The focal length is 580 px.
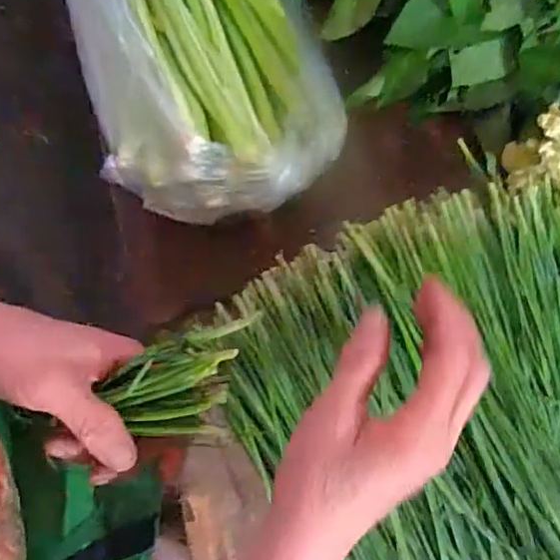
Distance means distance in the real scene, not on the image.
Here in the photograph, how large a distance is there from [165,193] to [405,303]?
18.0 centimetres

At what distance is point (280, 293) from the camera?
0.40m

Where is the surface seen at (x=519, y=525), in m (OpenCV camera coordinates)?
(0.161, 0.164, 0.348)

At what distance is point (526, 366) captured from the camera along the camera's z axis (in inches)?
14.57

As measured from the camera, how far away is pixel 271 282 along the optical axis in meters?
0.40

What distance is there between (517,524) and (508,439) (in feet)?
0.19

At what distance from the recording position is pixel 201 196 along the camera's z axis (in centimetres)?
41.5

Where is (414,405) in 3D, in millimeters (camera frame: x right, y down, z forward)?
(64, 59, 255)

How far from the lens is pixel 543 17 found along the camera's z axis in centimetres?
38.8

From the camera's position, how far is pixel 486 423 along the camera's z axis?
35.6cm

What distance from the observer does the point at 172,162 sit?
392 millimetres

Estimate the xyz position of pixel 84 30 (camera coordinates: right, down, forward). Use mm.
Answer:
(-133, -175, 466)

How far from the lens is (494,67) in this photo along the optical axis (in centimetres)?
41.5

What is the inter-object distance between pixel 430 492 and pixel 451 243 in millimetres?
168

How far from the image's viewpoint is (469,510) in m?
0.36
